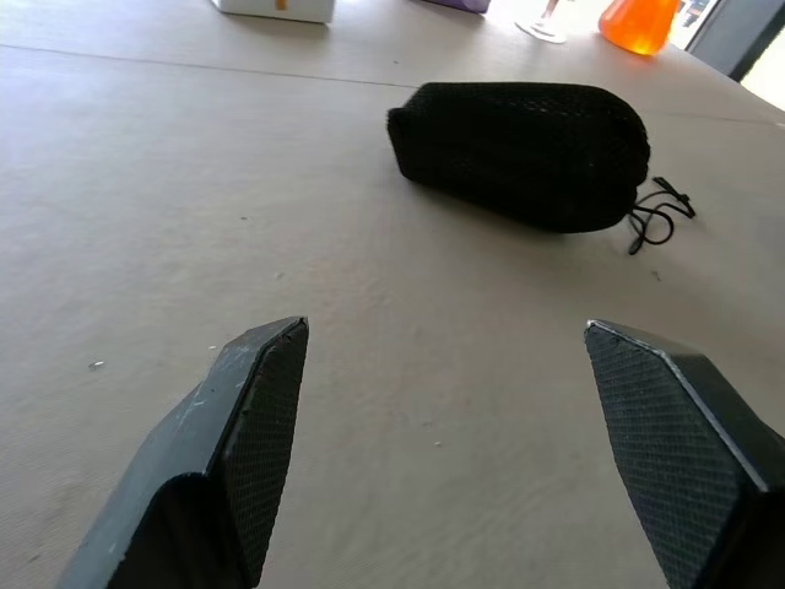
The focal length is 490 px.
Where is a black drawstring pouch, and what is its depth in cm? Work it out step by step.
Pixel: (552, 156)
Edges: (395, 151), (648, 161)
Size in the image = √((648 − 395)² + (161 − 151)²) = 253 px
Physical size ≈ 11.9 cm
Distance from the camera = focal length × physical size ÷ size in the image = 490 × 11.9 ÷ 253 = 23.0 cm
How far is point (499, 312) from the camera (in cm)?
19.8
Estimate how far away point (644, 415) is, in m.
0.080
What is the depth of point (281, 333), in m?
0.087
